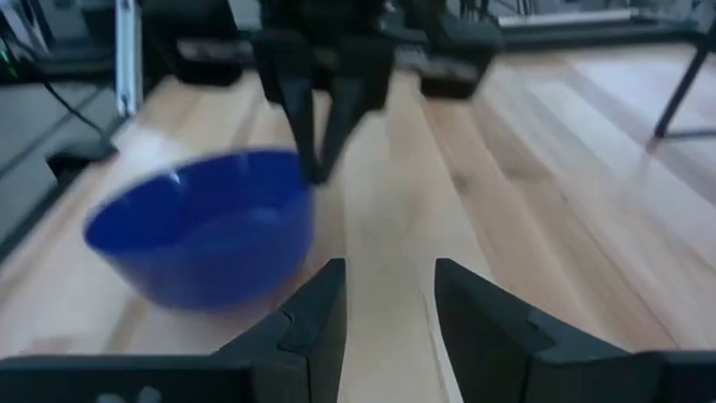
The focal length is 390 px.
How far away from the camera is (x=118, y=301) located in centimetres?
22.3

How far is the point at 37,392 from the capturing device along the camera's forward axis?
0.04 metres

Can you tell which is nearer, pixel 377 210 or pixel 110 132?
pixel 377 210

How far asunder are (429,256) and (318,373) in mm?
184

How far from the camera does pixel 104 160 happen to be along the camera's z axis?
346 mm

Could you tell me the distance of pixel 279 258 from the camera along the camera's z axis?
195 millimetres

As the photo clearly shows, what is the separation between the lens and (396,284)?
225 millimetres

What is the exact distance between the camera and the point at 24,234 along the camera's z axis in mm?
273

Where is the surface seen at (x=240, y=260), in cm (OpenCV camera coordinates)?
(-5.5, 2.7, 17.8)

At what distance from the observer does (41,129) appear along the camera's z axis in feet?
1.31

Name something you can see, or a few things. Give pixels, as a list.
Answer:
- bowl (204, 237)

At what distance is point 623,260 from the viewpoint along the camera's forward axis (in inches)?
9.18

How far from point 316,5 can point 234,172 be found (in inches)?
4.63

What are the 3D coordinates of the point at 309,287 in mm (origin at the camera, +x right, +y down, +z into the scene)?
(-11, 19, 86)

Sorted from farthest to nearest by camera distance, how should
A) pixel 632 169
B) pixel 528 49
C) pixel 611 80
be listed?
pixel 528 49 → pixel 611 80 → pixel 632 169

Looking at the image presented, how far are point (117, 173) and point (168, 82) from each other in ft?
0.68

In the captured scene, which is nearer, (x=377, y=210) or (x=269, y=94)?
(x=269, y=94)
